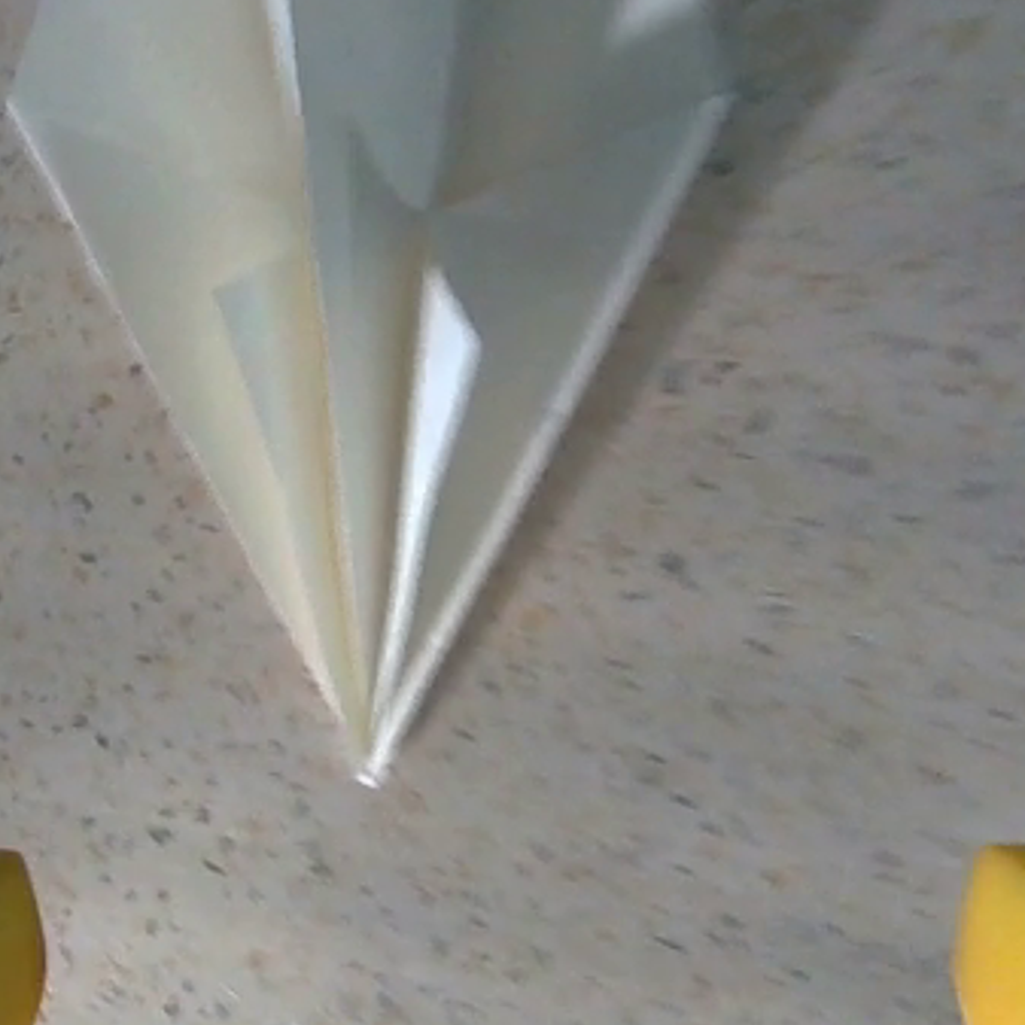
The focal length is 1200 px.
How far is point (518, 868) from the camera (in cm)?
21.6
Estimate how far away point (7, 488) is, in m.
0.227
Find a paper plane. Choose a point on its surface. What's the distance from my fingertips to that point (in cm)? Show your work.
Where the fingertips would meet: at (496, 910), depth ≈ 9.3 cm
Paper plane: at (384, 184), depth ≈ 19.4 cm
Forward = object depth − fingertip depth = 19.4 − 9.3 = 10.1 cm
Right of the fingertips ≈ -1.7 cm
Down from the fingertips ≈ -8.1 cm
Straight-line distance = √(forward² + right² + down²) = √(10.1² + (-1.7)² + (-8.1)²) = 13.1 cm
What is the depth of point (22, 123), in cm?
22.1
